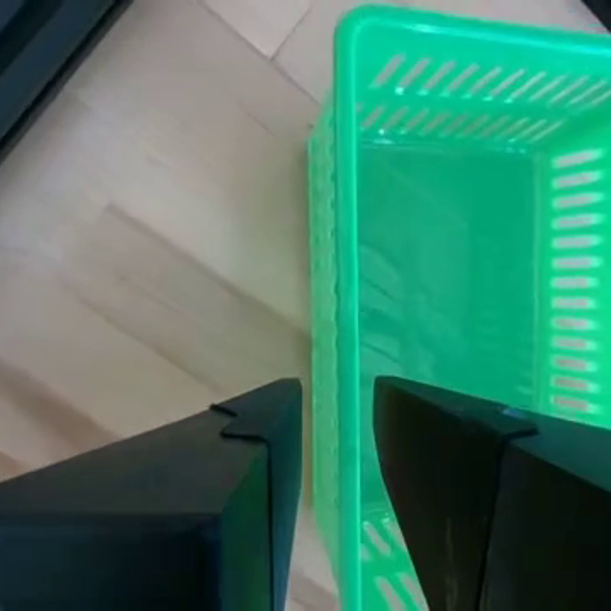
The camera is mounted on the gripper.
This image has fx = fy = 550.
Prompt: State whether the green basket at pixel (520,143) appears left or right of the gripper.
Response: Right

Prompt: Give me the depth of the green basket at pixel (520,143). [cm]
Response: 19.9 cm

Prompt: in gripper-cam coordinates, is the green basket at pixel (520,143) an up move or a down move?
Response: Up

